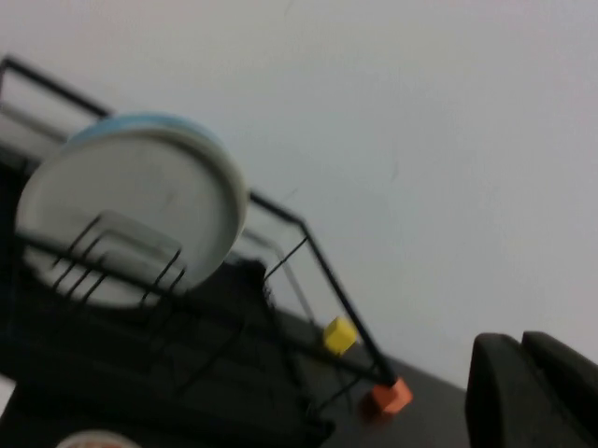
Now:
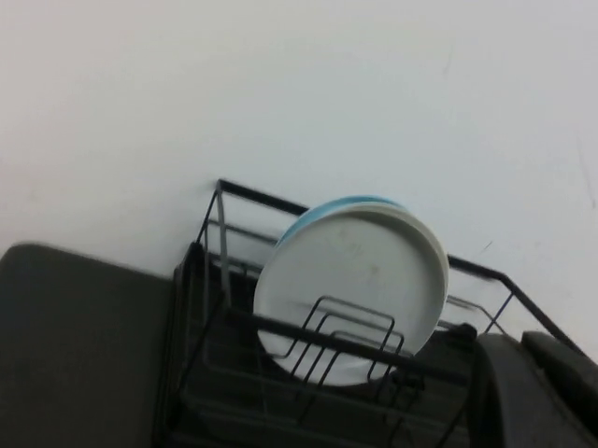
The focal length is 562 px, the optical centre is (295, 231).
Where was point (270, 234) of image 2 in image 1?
[61, 129]
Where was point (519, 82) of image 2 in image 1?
[357, 36]
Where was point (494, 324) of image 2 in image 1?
[283, 264]
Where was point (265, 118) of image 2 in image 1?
out of view
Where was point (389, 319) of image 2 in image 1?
[176, 247]
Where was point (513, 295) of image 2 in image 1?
[307, 239]
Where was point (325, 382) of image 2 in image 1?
[88, 301]
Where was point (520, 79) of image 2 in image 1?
[360, 34]
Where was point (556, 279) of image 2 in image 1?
[347, 233]
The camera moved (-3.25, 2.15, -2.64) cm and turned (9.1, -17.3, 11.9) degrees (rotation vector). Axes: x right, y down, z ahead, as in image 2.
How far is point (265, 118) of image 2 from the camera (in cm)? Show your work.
In image 1: out of view, so can't triangulate
Depth by eye ≈ 64.9 cm
